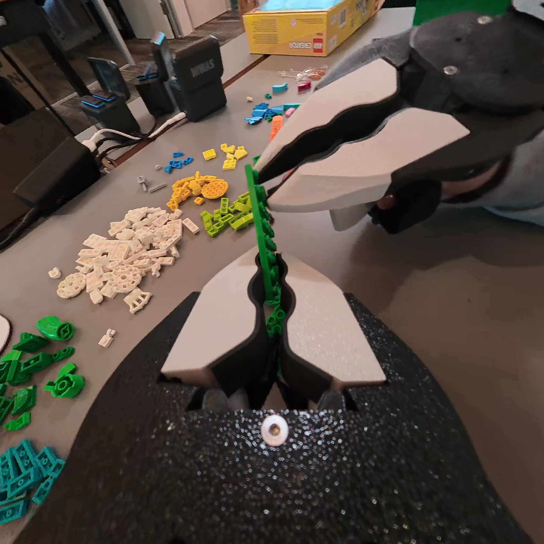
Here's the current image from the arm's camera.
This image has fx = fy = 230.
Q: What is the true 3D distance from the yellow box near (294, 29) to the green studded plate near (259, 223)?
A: about 553mm
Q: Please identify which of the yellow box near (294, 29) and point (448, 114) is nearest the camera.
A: point (448, 114)
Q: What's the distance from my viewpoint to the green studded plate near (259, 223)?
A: about 106mm
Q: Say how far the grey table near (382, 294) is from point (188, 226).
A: about 201mm
